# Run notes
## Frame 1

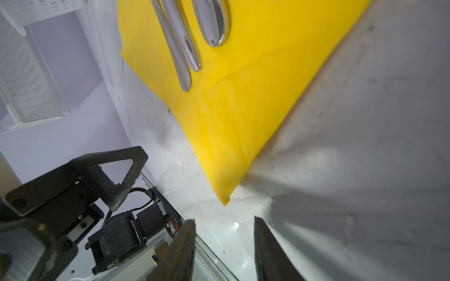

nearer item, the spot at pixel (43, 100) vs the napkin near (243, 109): the napkin near (243, 109)
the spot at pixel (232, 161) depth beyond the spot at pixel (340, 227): 29 mm
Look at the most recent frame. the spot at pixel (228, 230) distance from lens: 151 mm
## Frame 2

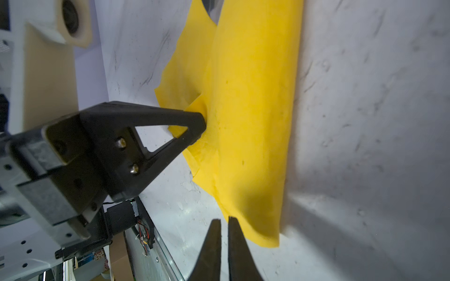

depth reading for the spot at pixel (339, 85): 66 mm
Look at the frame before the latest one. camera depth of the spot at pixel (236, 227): 133 mm
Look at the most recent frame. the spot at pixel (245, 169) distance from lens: 96 mm
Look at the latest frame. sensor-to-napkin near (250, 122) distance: 86 mm
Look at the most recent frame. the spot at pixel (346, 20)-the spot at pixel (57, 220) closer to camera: the spot at pixel (346, 20)
